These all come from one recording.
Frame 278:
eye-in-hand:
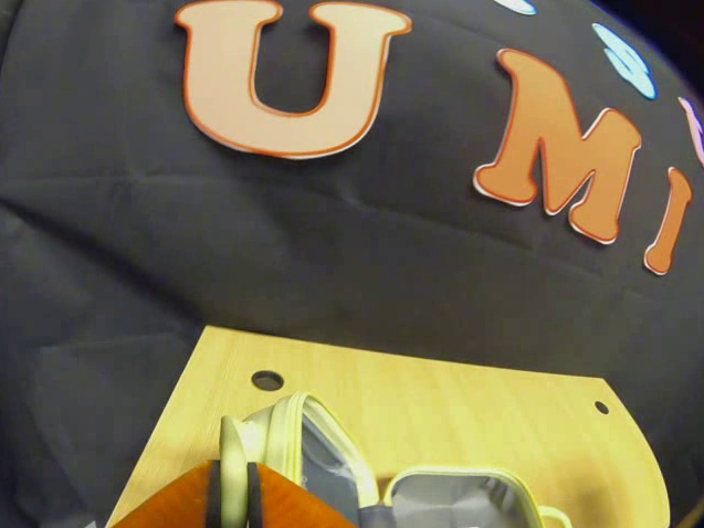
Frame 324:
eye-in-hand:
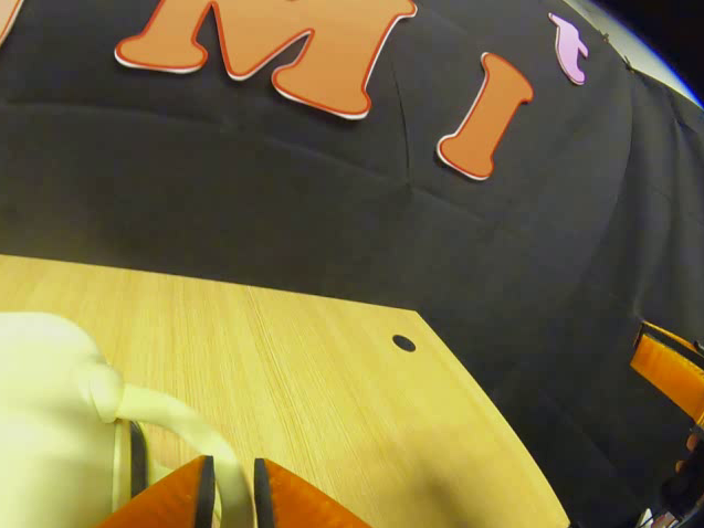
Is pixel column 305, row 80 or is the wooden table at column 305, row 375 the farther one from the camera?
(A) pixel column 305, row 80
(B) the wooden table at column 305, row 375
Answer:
B
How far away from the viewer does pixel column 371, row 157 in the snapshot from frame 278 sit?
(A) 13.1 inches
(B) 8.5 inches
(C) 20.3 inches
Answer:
C
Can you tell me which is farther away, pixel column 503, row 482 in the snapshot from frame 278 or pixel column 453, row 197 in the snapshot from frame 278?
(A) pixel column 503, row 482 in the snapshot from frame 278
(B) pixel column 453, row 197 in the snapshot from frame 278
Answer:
B
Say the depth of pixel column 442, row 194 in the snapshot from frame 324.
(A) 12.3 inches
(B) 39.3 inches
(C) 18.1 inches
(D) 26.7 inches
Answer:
D
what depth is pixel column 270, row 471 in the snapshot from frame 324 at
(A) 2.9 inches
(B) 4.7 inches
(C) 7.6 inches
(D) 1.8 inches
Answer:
B
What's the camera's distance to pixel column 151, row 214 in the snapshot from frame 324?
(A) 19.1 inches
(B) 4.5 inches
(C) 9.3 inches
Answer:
A
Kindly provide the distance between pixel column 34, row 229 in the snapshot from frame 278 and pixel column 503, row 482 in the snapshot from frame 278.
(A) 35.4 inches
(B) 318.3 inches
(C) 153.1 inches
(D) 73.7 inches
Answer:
A
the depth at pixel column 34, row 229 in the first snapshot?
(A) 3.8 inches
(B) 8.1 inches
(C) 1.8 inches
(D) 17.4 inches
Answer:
D
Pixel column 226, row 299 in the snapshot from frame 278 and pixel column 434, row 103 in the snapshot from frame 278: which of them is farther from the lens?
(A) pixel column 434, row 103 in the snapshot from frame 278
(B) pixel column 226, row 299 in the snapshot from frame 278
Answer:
B
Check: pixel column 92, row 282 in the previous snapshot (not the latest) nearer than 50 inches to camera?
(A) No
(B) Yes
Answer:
B
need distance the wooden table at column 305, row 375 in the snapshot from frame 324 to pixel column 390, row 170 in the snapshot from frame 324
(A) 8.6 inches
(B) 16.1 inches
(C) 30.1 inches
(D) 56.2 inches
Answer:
B
